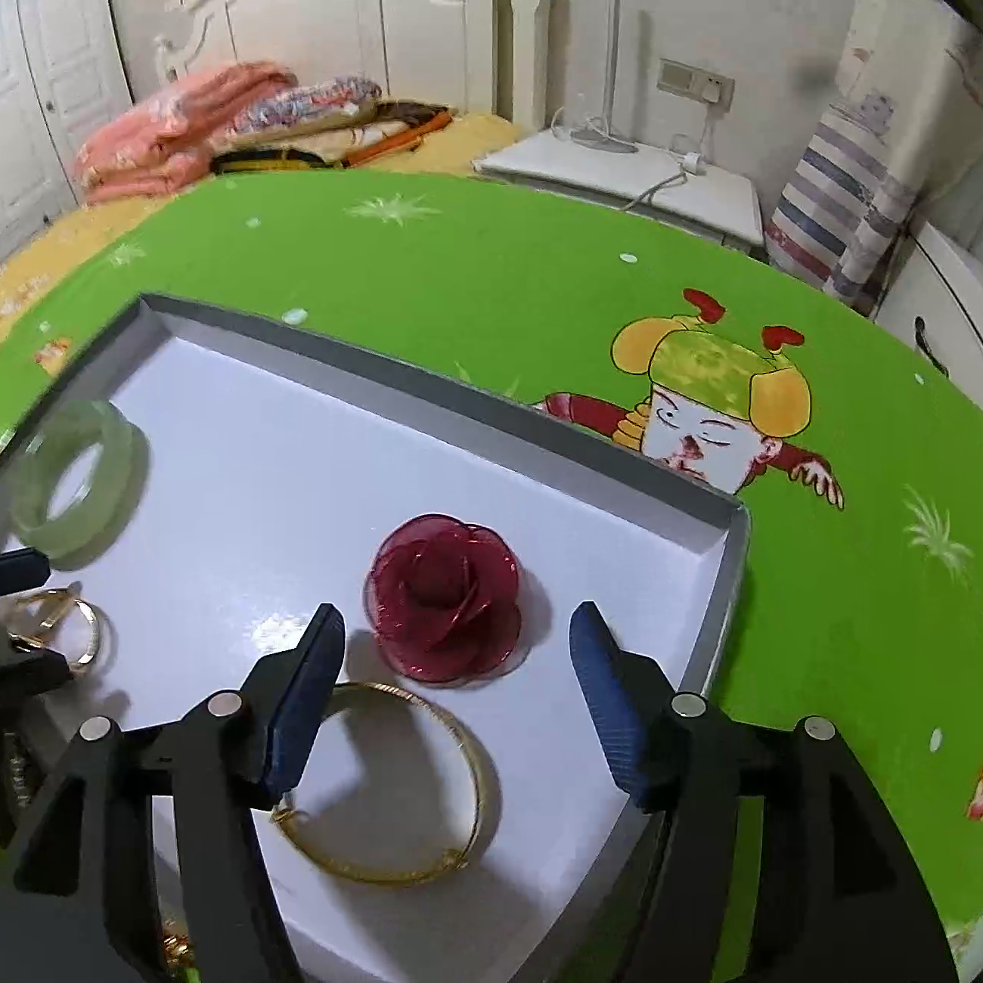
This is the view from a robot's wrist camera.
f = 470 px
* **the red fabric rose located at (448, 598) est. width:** 4.1 centimetres
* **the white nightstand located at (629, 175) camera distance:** 67.0 centimetres
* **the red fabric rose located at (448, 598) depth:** 11.6 centimetres
